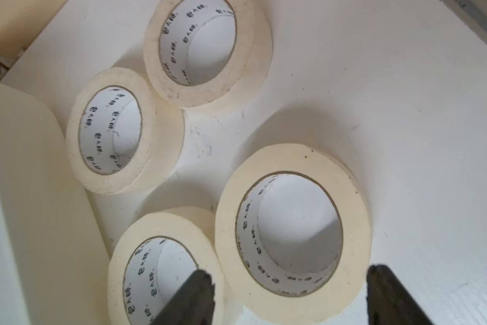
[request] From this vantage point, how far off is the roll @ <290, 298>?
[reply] about 18.5 centimeters
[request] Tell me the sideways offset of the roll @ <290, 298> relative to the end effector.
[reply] 0.5 centimeters to the right
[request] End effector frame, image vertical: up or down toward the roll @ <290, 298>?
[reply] down
